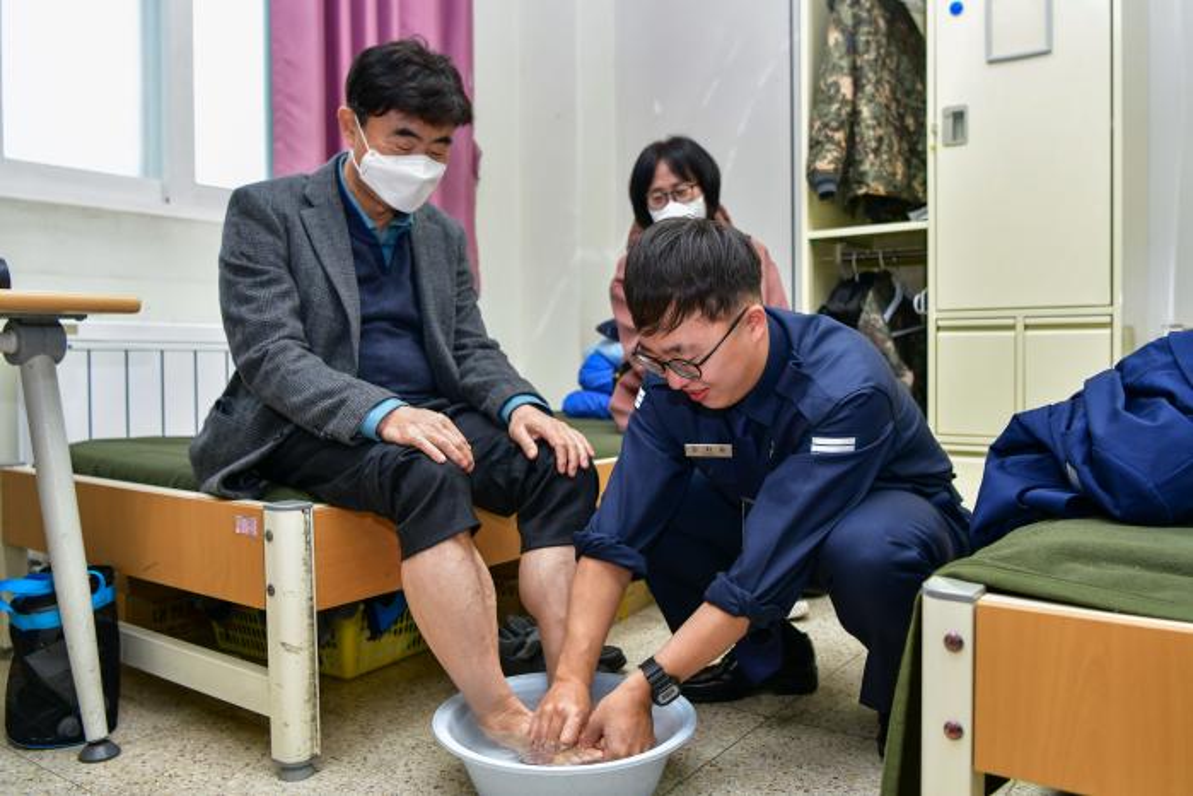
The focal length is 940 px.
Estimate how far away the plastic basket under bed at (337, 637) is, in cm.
164.7
